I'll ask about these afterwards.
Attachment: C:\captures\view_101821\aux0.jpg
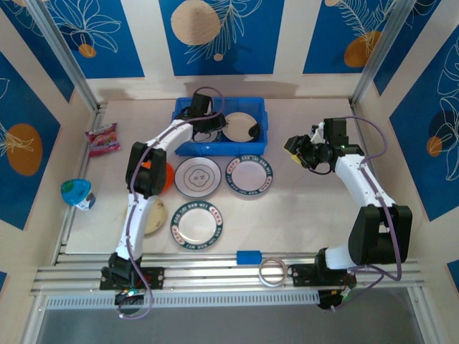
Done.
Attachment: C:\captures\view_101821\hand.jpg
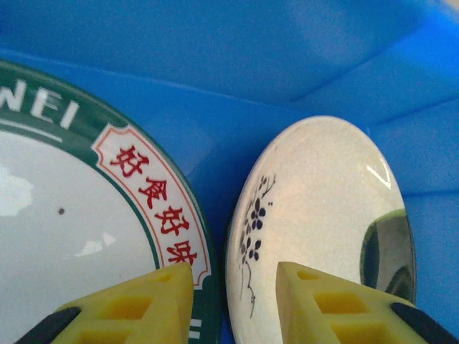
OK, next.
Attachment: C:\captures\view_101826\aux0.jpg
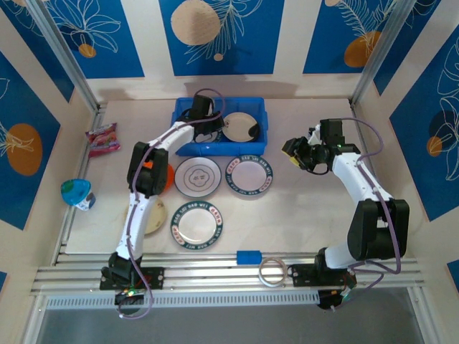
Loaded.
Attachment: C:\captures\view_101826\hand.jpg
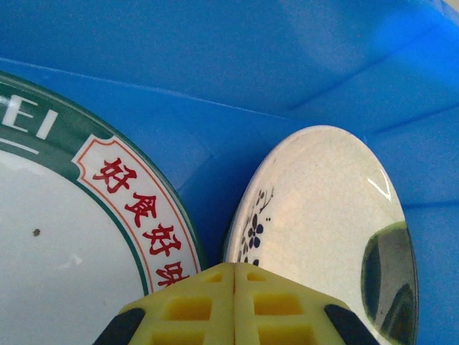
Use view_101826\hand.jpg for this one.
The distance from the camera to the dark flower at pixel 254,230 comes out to 5.2 inches.
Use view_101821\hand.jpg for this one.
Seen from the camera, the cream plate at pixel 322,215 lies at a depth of 6.4 inches.
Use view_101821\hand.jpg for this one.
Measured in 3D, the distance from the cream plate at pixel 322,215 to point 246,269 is 2.4 inches.
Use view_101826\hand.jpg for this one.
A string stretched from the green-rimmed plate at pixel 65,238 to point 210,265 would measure 2.5 inches.
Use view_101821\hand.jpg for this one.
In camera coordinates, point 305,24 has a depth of 4.2 inches.
